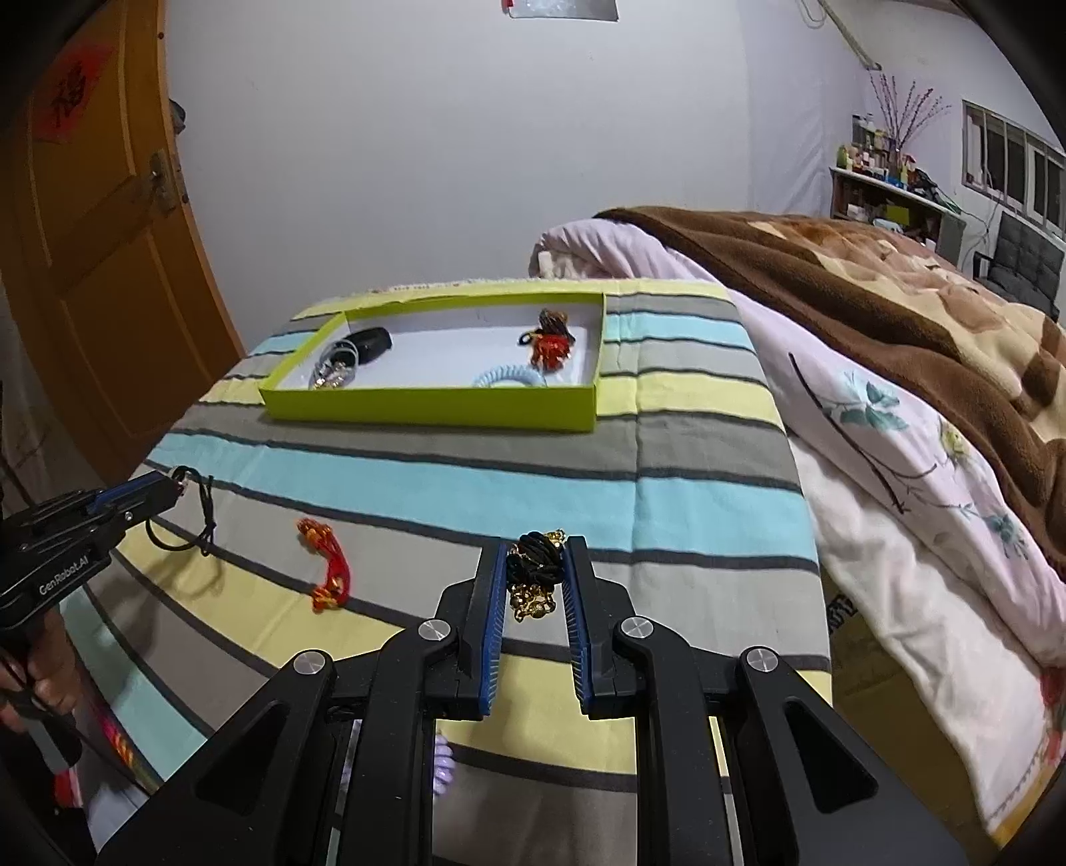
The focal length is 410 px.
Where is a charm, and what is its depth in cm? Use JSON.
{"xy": [534, 557], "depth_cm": 11.2}
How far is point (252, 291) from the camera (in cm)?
110.0
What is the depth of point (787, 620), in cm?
14.4
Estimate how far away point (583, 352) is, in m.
0.323
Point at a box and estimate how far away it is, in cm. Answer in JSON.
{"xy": [457, 335], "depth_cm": 37.4}
